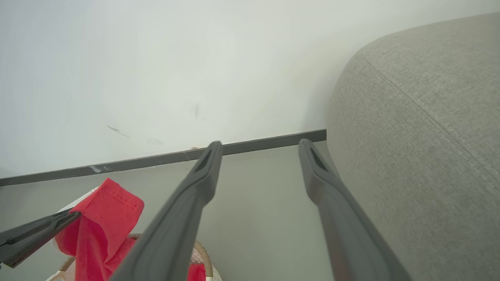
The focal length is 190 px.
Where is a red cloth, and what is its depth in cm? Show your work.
Pixel: (94, 240)
Edge pixels: (76, 263), (127, 191)
Apparent size = √((127 - 76)² + (263 - 191)²) = 88 px
True size ≈ 11.0 cm
Depth = focal length × true size / apparent size = 190 × 11.0 / 88 = 23.8 cm
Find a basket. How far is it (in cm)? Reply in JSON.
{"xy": [202, 254], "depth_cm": 28.5}
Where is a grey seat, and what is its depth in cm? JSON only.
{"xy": [414, 129], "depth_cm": 18.0}
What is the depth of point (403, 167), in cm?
18.8
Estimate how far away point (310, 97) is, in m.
0.464
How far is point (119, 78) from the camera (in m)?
0.425
